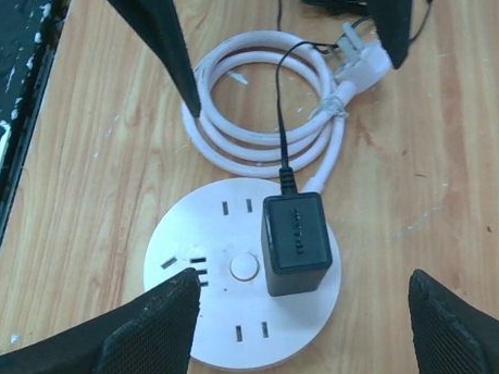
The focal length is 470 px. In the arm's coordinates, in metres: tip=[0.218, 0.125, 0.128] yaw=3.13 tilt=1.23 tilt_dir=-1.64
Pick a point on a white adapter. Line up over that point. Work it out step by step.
White adapter: at (256, 326)
Where the gripper would land: (279, 321)
Gap right in the image ≈ -0.011 m
Gap up in the image ≈ -0.003 m
Image right, in the arm's axes = (cos(yaw), sin(yaw)) = (cos(3.13), sin(3.13)) = (-1.000, 0.012)
Image up, in the arm's axes = (-sin(yaw), cos(yaw)) = (-0.012, -1.000)
Move = gap right × image right + gap up × image up = -0.011 × (-1.000, 0.012) + (-0.003) × (-0.012, -1.000) = (0.011, 0.003) m
Target = tip + move = (0.218, 0.125) + (0.011, 0.003) = (0.229, 0.128) m
Length of the move = √(0.011² + 0.003²) = 0.011 m
Lined up before moving (within 0.02 m)? 0.011 < 0.02, so yes
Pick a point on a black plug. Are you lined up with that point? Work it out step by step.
Black plug: at (295, 231)
Where the gripper would land: (279, 321)
Gap right in the image ≈ 0.002 m
Gap up in the image ≈ 0.031 m
Image right, in the arm's axes = (cos(yaw), sin(yaw)) = (cos(3.13), sin(3.13)) = (-1.000, 0.012)
Image up, in the arm's axes = (-sin(yaw), cos(yaw)) = (-0.012, -1.000)
Move = gap right × image right + gap up × image up = 0.002 × (-1.000, 0.012) + 0.031 × (-0.012, -1.000) = (-0.002, -0.031) m
Target = tip + move = (0.218, 0.125) + (-0.002, -0.031) = (0.216, 0.094) m
Length of the move = √((-0.002)² + (-0.031)²) = 0.031 m
Lined up (within 0.02 m)? 0.031 ≥ 0.02, so no
